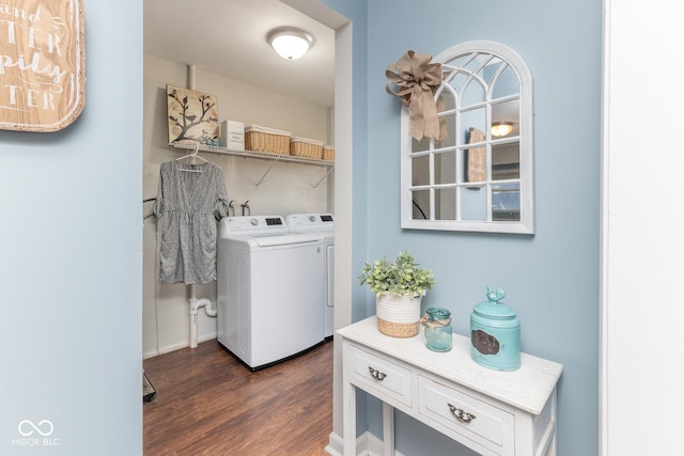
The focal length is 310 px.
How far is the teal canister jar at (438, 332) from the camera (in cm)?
112.5
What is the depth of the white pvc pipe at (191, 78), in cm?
275.6
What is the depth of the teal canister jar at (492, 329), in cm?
99.1
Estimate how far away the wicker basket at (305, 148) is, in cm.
322.9
